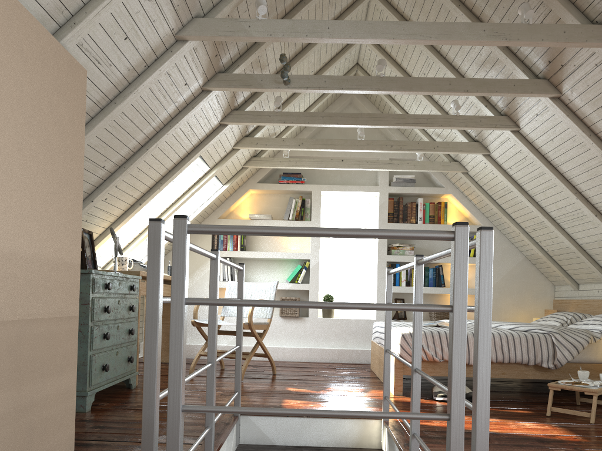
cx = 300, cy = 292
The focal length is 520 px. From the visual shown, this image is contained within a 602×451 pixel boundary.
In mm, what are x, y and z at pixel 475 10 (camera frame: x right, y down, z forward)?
(1028, -1663, 3048)

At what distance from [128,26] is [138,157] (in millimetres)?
1019

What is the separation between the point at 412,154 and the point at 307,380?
2721mm

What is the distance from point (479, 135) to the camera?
163 inches

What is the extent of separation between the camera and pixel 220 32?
2.45 meters

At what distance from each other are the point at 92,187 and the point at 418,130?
3108 mm

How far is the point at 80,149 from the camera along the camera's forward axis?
6.76 ft

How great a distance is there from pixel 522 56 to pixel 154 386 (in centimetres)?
291

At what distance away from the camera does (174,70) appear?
2695 millimetres

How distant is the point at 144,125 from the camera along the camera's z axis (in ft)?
9.63

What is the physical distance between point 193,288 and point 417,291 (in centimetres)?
373

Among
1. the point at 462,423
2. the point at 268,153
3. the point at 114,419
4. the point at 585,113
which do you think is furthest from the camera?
the point at 268,153

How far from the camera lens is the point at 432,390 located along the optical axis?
355cm

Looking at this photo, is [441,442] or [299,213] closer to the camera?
[441,442]

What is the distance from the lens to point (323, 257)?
219 inches

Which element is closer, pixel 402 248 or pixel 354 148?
pixel 354 148

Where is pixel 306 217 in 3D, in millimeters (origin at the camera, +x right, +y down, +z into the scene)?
(58, -785, 5400)

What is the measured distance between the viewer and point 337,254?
5725 mm

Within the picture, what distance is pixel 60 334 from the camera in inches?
76.5

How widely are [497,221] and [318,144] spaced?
2110 millimetres

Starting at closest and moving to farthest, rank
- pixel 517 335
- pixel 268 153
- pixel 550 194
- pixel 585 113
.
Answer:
pixel 585 113
pixel 517 335
pixel 550 194
pixel 268 153

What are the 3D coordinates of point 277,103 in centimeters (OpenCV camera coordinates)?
(-17, -135, 367)
